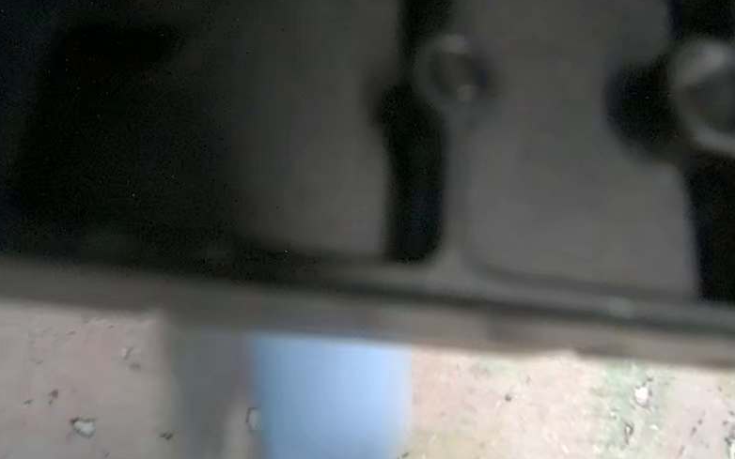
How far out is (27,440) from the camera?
0.144 meters

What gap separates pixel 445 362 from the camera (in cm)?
14.8

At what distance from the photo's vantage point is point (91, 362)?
0.144 meters

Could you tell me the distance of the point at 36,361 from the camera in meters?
0.143

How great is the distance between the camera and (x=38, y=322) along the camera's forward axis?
143mm

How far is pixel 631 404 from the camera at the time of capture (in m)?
0.151

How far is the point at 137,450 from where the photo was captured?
14.6 centimetres
